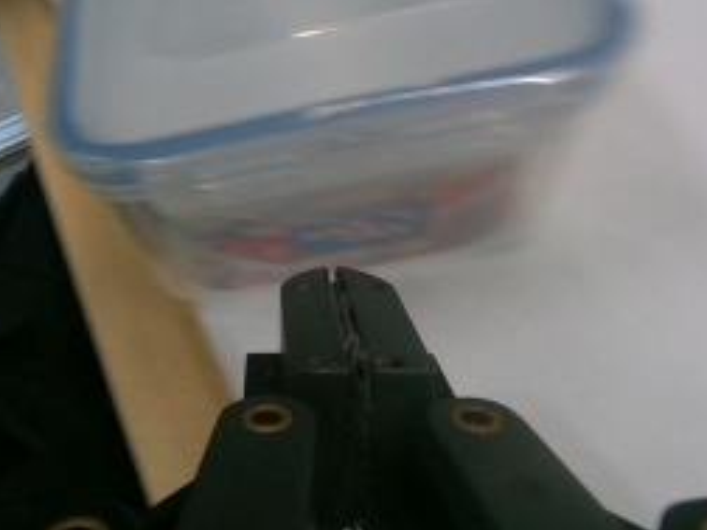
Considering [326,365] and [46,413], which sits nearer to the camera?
[326,365]

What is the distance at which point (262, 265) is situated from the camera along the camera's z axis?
6.47 inches

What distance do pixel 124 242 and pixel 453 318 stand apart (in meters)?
0.119

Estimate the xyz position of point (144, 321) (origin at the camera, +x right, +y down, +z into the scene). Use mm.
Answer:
(-69, 19, 195)

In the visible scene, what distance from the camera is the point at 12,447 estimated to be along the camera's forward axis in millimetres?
217

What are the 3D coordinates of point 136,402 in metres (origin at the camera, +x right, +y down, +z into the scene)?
(-0.067, 0.042, 0.180)

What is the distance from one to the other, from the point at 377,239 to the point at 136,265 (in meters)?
0.092

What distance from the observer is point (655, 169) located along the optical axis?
19.5 centimetres

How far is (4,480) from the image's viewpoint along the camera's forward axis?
202 mm

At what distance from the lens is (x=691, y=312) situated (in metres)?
0.169

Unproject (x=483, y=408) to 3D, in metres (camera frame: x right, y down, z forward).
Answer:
(0.016, 0.017, 0.076)

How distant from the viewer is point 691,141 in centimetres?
20.0

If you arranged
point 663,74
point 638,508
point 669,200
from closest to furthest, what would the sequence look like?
point 638,508, point 669,200, point 663,74

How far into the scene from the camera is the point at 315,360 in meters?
0.081

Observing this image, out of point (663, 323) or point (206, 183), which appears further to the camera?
point (663, 323)

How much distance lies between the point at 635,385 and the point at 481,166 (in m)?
0.067

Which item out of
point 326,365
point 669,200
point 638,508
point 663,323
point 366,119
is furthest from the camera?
point 669,200

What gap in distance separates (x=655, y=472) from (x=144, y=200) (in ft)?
0.429

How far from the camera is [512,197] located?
0.569 feet

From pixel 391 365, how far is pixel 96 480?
17.1 centimetres

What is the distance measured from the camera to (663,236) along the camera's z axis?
0.182 m

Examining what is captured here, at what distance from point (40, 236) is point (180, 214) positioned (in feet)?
0.746

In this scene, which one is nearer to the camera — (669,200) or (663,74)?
(669,200)
